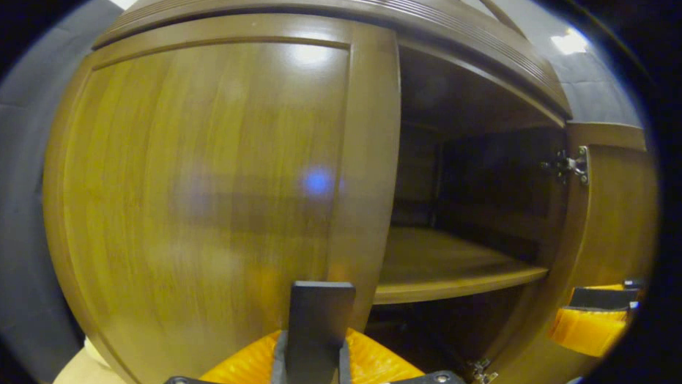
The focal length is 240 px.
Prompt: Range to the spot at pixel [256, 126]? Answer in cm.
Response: 12.2 centimeters

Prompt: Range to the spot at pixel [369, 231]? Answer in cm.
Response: 13.7 centimeters

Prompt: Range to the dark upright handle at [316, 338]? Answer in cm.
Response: 9.9 centimeters

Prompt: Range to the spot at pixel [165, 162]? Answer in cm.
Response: 11.0 centimeters

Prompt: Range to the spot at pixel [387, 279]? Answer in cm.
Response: 17.4 centimeters

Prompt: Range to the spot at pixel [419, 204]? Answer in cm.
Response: 54.4 centimeters

